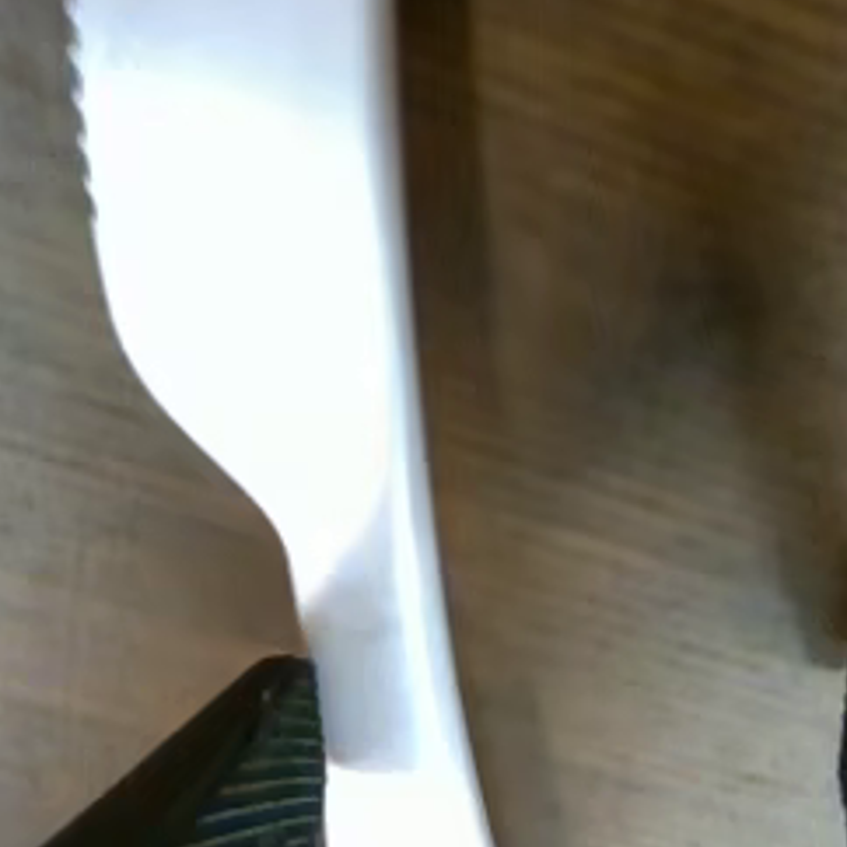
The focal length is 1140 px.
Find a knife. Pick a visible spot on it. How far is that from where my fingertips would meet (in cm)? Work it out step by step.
Where the fingertips would meet: at (581, 712), depth ~ 9.5 cm
Knife: at (257, 204), depth ~ 7.8 cm
Forward = object depth - fingertip depth = 7.8 - 9.5 = -1.7 cm
Right of the fingertips ~ -2.2 cm
Down from the fingertips ~ -4.1 cm
Total distance = sqrt(forward**2 + right**2 + down**2) = sqrt((-1.7)**2 + (-2.2)**2 + (-4.1)**2) = 5.0 cm
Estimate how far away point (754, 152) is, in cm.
7.6
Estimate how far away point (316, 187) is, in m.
0.08
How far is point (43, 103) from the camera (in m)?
0.08
